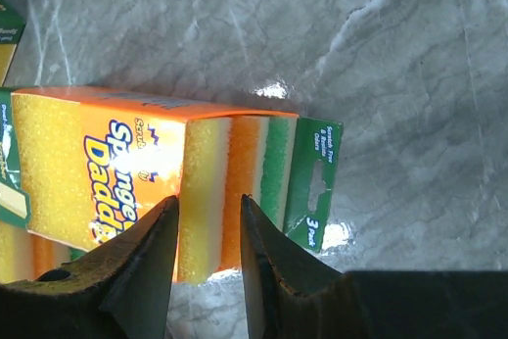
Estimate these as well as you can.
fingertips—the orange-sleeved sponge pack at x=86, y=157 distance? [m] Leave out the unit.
0.058
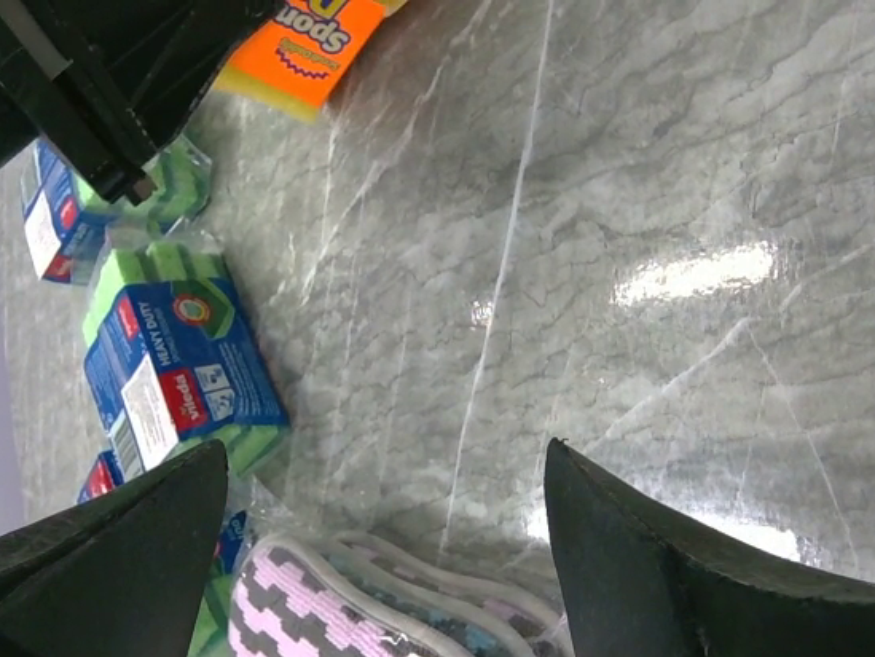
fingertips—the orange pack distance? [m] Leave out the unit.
0.171
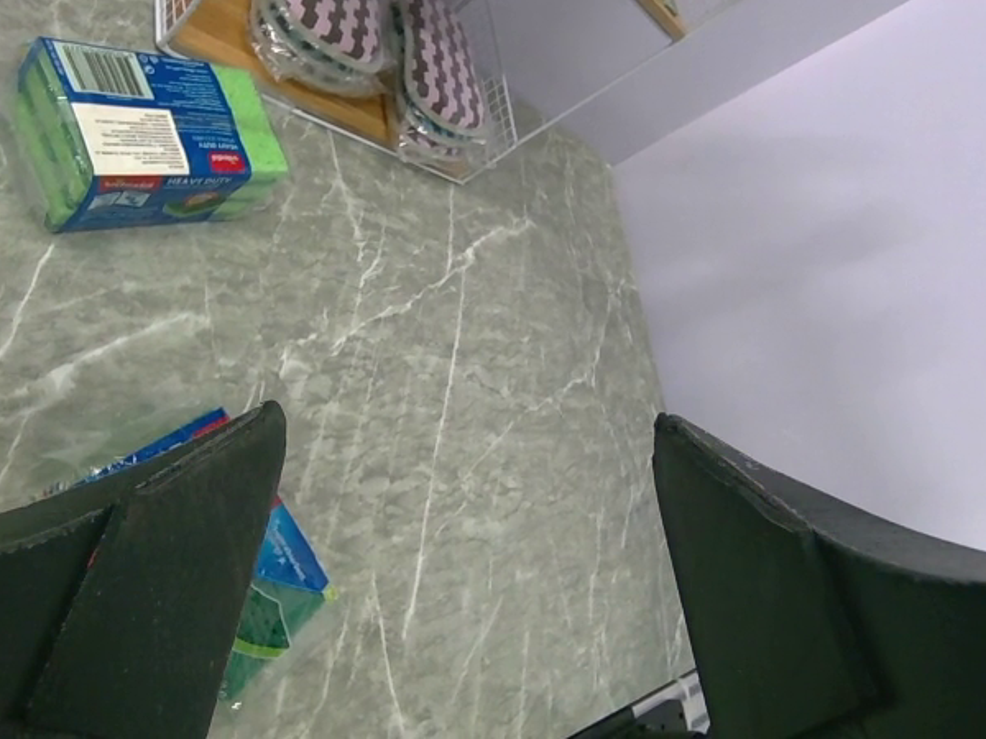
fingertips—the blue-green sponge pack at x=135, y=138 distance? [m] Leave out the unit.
0.276
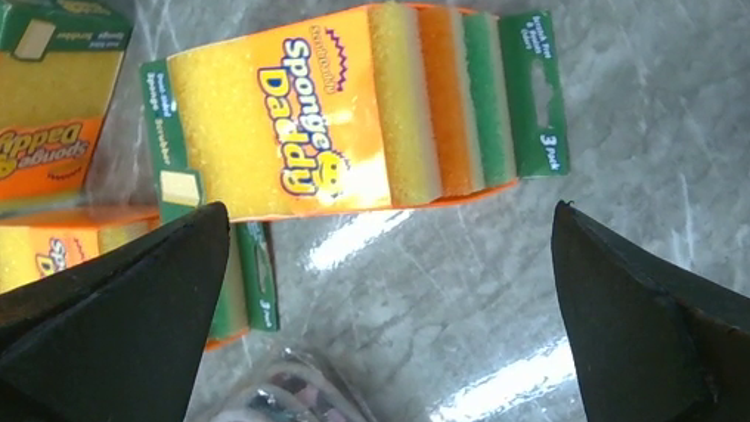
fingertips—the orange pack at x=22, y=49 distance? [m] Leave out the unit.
0.247
